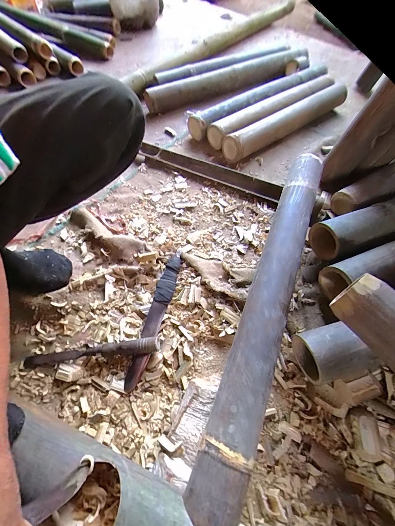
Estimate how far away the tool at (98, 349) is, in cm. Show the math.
Edges: (24, 361), (159, 344)
Real span parallel to the image plane ≈ 23.9 cm
Span in pixels = sqrt((159 - 24)^2 + (361 - 344)^2) = 136 px
Focal length ≈ 240 px
Depth = focal length * real span / span in pixels = 240 * 23.9 / 136 = 42.2 cm
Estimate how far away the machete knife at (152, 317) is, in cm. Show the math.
Edges: (177, 252), (129, 392)
Real span parallel to the image plane ≈ 28.4 cm
Span in pixels = sqrt((177 - 129)^2 + (392 - 252)^2) = 148 px
Depth = focal length * real span / span in pixels = 240 * 28.4 / 148 = 46.1 cm
